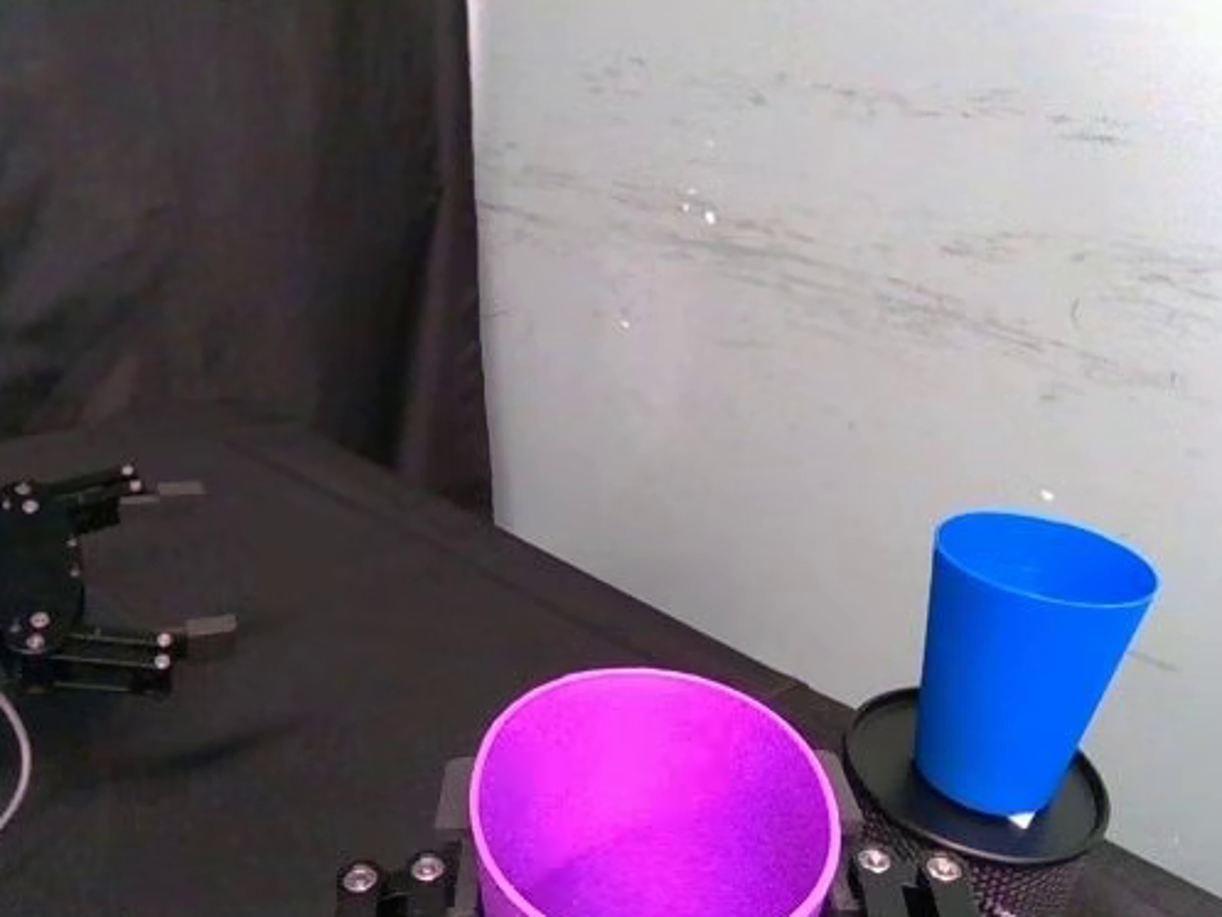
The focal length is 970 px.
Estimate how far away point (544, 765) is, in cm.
16.1
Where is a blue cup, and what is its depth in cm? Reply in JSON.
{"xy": [1041, 603], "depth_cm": 26.5}
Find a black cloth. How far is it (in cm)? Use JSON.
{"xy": [148, 915], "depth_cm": 36.2}
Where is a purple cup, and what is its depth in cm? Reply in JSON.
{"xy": [652, 817], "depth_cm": 16.7}
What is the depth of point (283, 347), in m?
0.899
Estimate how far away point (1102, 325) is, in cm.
62.0
